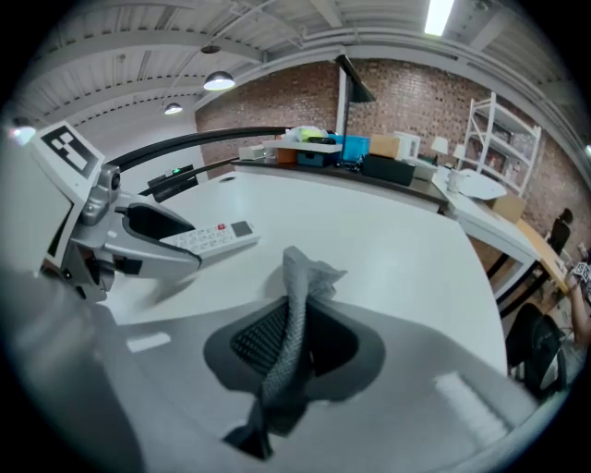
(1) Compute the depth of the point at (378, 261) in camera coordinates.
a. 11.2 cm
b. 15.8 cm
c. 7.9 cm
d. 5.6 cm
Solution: b
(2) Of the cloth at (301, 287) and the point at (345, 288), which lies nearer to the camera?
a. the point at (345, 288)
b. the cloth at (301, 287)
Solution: b
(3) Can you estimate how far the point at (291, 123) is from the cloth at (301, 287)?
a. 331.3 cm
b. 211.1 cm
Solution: a
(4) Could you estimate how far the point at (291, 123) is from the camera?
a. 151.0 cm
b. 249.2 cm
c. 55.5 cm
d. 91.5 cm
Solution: b
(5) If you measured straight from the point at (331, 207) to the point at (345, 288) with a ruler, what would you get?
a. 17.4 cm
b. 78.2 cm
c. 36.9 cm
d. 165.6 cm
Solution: a
